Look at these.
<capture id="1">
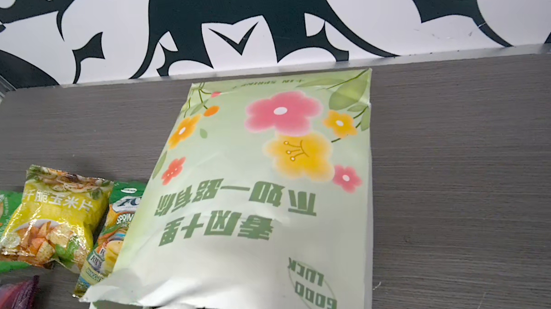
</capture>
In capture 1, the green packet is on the left.
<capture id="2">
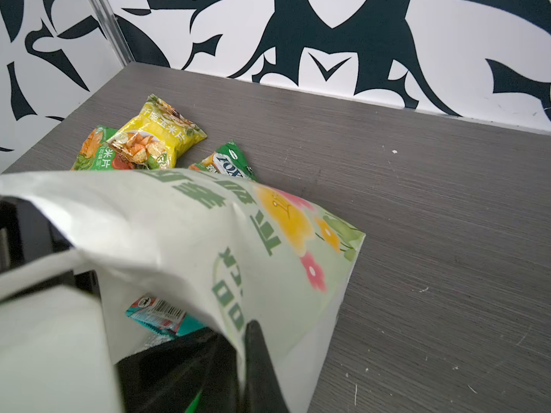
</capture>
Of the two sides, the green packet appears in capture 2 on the left.
